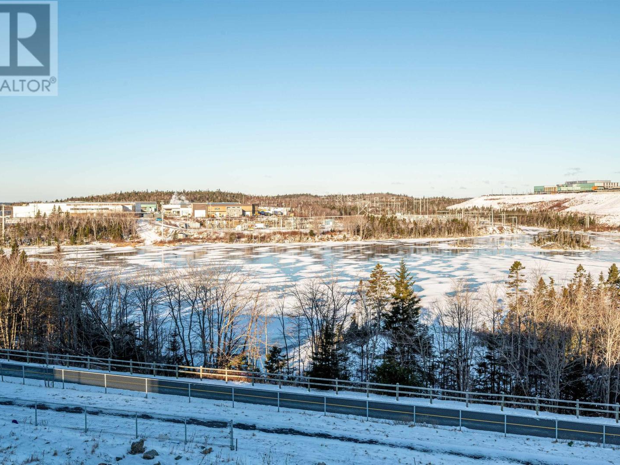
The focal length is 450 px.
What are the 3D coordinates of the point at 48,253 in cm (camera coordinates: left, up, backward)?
(4377, -350, -7637)

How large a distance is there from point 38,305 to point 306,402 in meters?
23.8

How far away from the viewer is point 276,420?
1504 cm

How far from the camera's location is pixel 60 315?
29000 mm

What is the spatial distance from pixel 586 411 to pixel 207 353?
21036 mm

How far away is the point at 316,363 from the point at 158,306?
18154 millimetres

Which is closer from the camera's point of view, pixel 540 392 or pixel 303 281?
pixel 540 392

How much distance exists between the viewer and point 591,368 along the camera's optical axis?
78.3 feet

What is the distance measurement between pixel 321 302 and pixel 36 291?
2007cm

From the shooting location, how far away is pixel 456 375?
2494 centimetres

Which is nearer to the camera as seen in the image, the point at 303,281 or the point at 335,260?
the point at 303,281

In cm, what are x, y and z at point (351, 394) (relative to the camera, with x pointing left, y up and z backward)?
(-175, -677, -1864)

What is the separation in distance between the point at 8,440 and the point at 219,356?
44.9ft

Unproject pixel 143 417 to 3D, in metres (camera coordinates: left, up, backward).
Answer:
(5.48, -6.10, -14.92)

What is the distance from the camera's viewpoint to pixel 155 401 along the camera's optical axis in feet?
55.4

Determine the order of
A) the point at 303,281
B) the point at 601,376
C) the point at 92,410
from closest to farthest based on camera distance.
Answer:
the point at 92,410 < the point at 601,376 < the point at 303,281

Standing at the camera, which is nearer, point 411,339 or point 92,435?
point 92,435

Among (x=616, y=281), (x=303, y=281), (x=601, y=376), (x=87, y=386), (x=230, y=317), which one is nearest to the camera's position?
(x=87, y=386)

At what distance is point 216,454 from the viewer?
39.7ft

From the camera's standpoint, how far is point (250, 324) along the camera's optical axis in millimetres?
28960

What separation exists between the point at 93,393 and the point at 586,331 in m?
24.7

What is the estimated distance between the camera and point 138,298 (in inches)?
1322

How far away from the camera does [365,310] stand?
2820 centimetres
